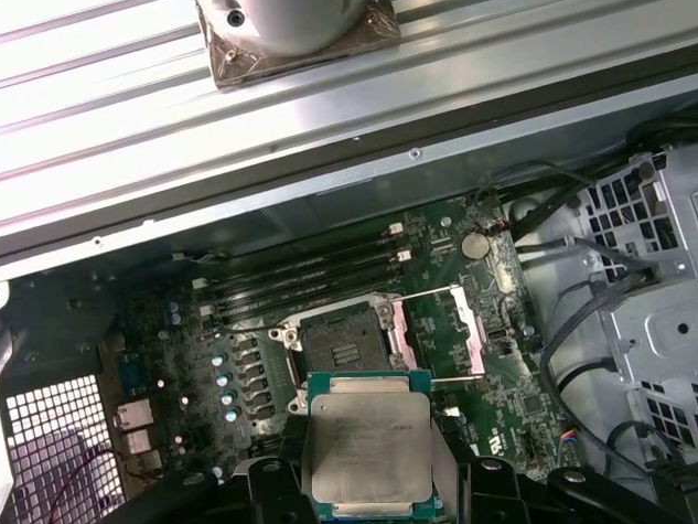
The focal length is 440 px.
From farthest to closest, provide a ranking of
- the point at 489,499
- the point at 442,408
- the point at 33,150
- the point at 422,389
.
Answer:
the point at 33,150 > the point at 442,408 > the point at 422,389 > the point at 489,499

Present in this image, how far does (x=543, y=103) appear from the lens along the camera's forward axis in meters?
0.18

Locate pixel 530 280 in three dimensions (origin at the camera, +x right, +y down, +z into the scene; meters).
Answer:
(0.141, 0.015, 0.340)

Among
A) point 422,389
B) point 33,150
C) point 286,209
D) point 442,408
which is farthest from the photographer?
point 33,150

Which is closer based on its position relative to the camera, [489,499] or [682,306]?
[489,499]

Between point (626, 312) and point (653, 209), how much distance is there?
0.07 metres

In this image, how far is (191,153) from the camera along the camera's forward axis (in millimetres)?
363

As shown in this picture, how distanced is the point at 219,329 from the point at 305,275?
0.07 meters

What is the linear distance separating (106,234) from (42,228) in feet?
0.09

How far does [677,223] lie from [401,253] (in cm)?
16.3

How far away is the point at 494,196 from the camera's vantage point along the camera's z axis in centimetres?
33.1

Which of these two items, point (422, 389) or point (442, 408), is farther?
point (442, 408)

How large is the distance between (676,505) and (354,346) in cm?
21.2

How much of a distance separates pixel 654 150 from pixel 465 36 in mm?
183

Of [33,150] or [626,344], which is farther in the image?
[33,150]

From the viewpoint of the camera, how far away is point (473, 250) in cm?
32.3

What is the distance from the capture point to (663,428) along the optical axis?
31.2cm

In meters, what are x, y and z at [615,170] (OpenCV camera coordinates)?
(0.181, -0.062, 0.296)

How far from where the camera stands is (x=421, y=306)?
325 mm

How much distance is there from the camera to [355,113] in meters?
0.36

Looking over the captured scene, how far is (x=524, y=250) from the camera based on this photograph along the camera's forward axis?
34.1 cm

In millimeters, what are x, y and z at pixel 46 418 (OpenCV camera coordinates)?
(-167, 87, 237)

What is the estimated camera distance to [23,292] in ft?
0.67
